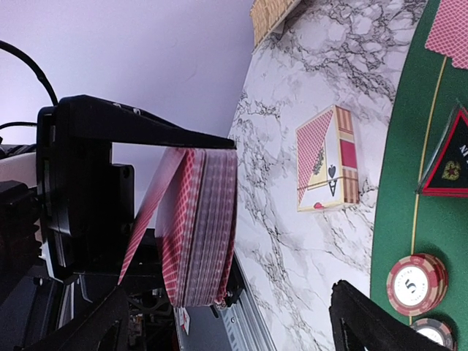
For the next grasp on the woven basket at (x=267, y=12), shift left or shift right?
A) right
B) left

A)

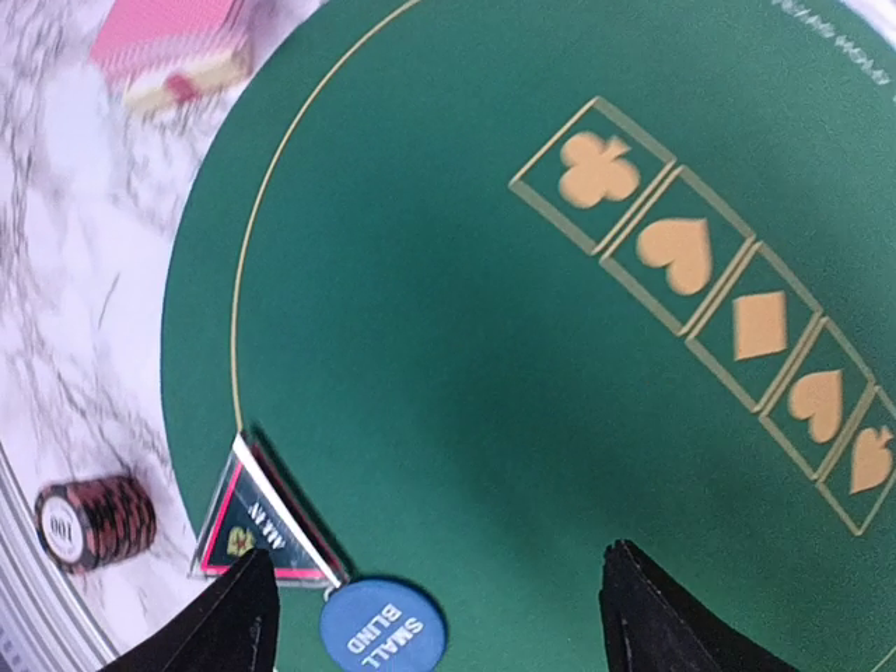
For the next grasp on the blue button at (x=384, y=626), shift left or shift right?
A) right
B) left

B)

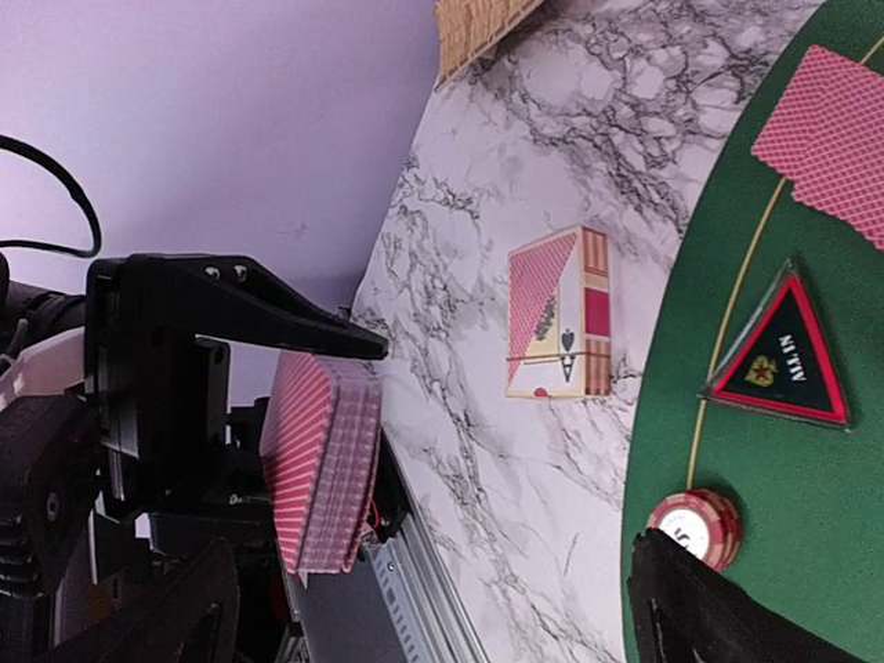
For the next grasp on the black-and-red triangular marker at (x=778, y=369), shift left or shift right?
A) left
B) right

B)

